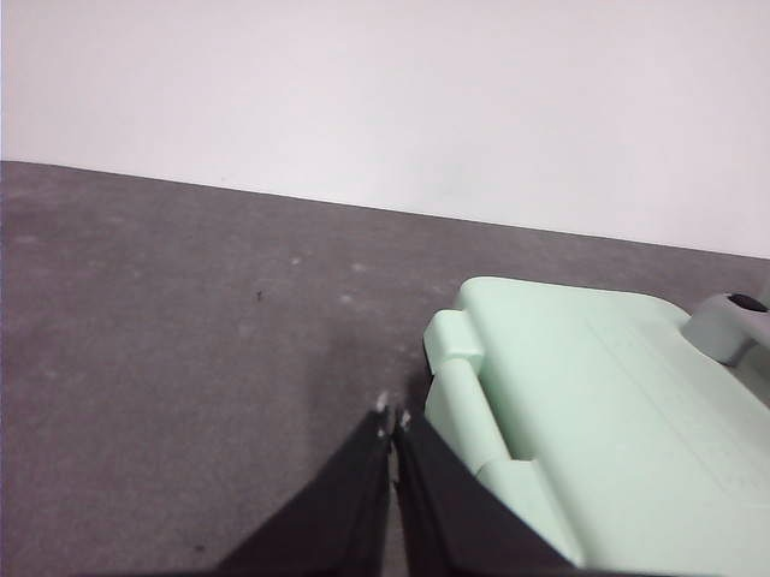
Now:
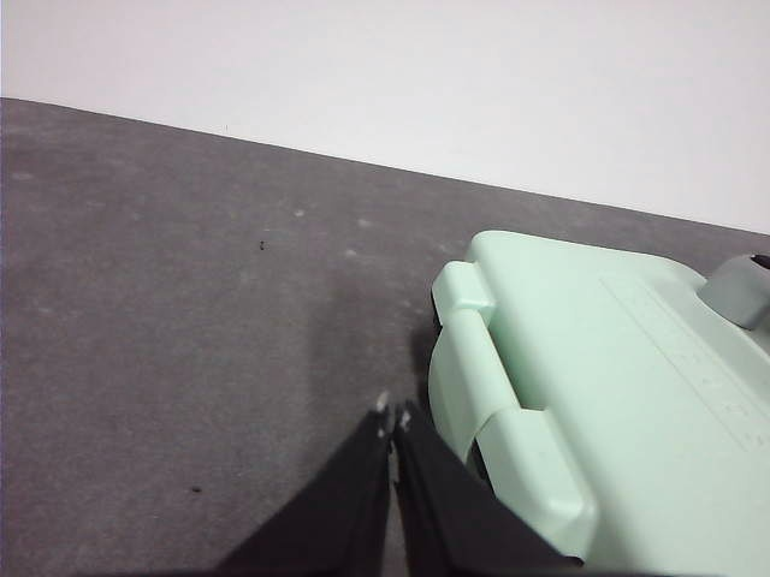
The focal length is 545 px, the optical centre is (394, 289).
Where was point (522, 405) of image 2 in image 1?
[512, 455]
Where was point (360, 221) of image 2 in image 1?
[355, 266]
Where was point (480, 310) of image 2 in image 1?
[470, 359]
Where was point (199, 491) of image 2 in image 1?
[202, 549]
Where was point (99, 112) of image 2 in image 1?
[99, 170]
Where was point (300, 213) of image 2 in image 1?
[296, 261]
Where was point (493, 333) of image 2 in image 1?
[483, 382]
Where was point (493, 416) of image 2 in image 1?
[484, 467]
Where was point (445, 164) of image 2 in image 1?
[437, 204]
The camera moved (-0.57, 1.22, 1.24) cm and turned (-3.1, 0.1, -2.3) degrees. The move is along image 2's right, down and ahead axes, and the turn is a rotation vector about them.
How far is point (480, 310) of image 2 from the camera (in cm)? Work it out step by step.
Same point in image 1: (470, 359)
Lens distortion: small
With the camera's turn undone = (470, 359) rotated by (3.1, -0.1, 2.3) degrees = (466, 332)
Shift in y = 332 − 310 = 22 px
Pixels from centre = 332 − 289 = 43 px
Depth = (focal length × move down − pixels from centre × move ahead) ÷ shift = (545 × 1.22 − 43 × 1.24) ÷ 22 = (664.9 − 53.32) ÷ 22 = 611.58 ÷ 22 = 27.8 cm
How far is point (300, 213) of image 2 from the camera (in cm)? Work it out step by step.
Same point in image 1: (296, 261)
Lens distortion: small
With the camera's turn undone = (296, 261) rotated by (3.1, -0.1, 2.3) degrees = (296, 227)
Shift in y = 227 − 213 = 14 px
Pixels from centre = 227 − 289 = -62 px
Depth = (focal length × move down − pixels from centre × move ahead) ÷ shift = (545 × 1.22 − (-62) × 1.24) ÷ 14 = (664.9 − (-76.88)) ÷ 14 = 741.78 ÷ 14 = 53.0 cm
